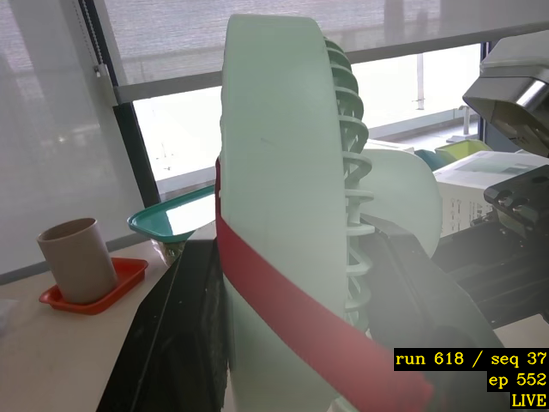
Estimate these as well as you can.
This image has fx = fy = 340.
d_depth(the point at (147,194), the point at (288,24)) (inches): 23.6
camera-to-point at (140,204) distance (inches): 27.3
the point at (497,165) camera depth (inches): 16.7
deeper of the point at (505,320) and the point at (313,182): point at (505,320)
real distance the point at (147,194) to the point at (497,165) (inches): 23.7
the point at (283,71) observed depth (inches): 3.0
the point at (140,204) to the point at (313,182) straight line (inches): 27.1
